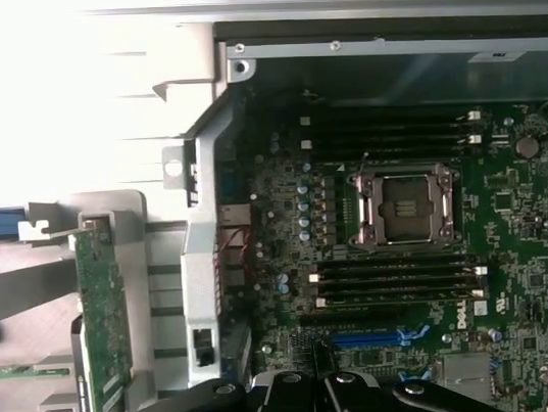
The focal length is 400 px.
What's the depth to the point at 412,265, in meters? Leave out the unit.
0.352
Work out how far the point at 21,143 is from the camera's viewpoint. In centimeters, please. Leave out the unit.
38.3
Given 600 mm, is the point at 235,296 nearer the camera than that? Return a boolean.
true
